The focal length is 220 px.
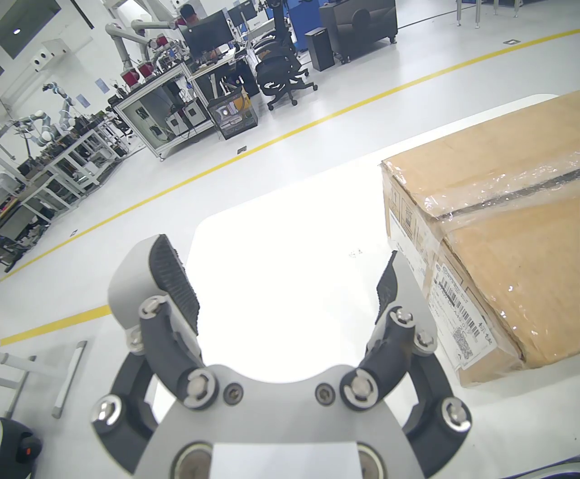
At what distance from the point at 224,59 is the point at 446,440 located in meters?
3.52

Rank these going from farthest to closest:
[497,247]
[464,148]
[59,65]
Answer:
1. [59,65]
2. [464,148]
3. [497,247]

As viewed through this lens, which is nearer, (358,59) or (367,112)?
(367,112)

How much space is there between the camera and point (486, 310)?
0.485 feet

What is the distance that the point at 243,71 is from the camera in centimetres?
328.4

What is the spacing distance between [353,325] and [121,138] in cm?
631.1

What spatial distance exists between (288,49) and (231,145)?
4.424ft

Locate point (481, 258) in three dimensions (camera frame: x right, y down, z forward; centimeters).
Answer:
(15.4, 1.3, 16.1)

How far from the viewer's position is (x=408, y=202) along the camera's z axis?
23.3 centimetres

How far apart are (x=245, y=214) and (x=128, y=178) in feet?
12.65

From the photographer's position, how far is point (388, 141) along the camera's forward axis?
59.91 inches

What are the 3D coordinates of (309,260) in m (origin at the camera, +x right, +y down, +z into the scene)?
(0.051, 0.035, 0.427)

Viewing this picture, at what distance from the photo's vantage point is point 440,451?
57mm

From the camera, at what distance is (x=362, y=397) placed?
5.7 centimetres

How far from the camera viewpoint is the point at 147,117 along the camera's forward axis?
2957mm

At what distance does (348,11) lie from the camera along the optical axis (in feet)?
8.10

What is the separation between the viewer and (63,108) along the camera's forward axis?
375.7 centimetres

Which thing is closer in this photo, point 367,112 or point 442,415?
point 442,415

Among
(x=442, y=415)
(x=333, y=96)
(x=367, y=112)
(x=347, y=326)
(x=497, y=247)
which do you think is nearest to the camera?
(x=442, y=415)

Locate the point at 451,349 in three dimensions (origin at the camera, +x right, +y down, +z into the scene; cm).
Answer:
(19.0, 12.2, 23.4)

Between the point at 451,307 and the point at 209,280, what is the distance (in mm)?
445

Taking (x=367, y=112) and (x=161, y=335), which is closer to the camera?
(x=161, y=335)

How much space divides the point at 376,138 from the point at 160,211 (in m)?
2.13
